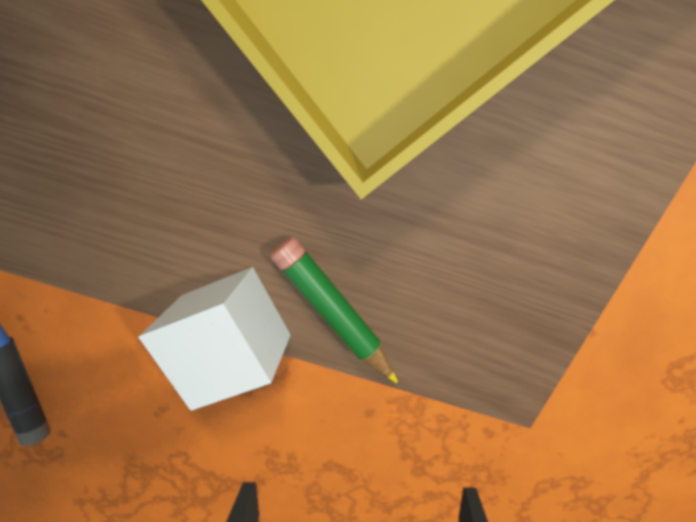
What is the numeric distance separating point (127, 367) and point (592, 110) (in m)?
0.28

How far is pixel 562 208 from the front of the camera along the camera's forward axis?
201mm

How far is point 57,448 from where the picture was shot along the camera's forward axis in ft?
0.93

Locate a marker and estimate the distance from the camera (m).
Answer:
(331, 305), 0.213 m

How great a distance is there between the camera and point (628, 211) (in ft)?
0.65

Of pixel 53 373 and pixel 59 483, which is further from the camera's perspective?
pixel 59 483

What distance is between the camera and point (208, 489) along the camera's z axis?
0.938ft

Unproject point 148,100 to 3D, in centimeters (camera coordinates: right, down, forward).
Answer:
(-8.9, -7.2, 20.2)

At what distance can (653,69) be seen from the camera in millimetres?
178

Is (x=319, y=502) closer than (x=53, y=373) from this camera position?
No

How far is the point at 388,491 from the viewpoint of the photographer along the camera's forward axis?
0.28 metres

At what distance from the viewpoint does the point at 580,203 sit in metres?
0.20

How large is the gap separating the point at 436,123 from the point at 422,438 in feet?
0.62

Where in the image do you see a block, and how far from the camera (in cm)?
(219, 339), 19.2 cm

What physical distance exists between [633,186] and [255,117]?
0.18 meters

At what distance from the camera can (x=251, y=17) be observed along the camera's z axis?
18.3 cm

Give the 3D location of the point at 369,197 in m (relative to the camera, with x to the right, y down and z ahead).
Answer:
(0.011, -0.031, 0.208)

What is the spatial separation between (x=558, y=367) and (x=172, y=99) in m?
0.24
